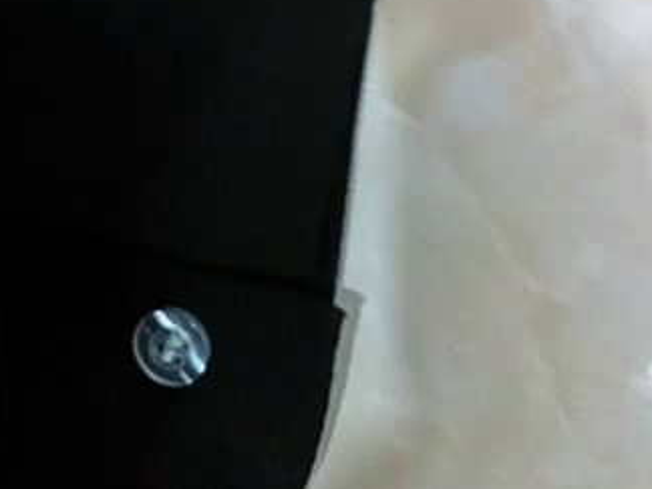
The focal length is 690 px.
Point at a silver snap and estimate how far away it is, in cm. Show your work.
Position in the image: (170, 341)
Endpoints: (172, 306), (172, 387)
Size in pixels = 387 - 306 = 81 px
Physical size ≈ 1.2 cm
Distance = focal length * physical size / size in pixels = 690 * 1.2 / 81 = 10.2 cm
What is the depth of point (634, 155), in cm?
9.1
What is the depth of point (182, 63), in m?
0.102
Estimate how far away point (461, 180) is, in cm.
9.5
